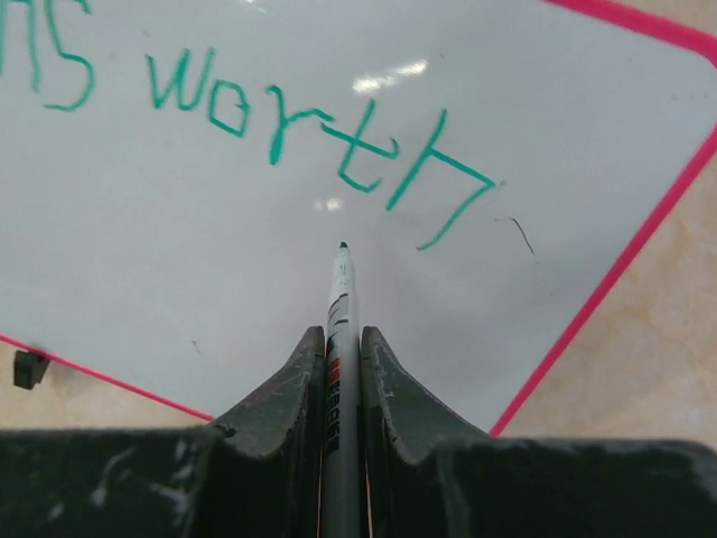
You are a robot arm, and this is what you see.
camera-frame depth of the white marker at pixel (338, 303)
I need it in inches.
6 in
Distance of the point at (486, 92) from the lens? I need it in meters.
0.17 m
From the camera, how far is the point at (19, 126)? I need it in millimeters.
232 mm
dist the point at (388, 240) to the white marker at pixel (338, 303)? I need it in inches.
3 in
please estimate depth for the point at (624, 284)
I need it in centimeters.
37 cm
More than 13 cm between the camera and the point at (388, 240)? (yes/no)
Yes
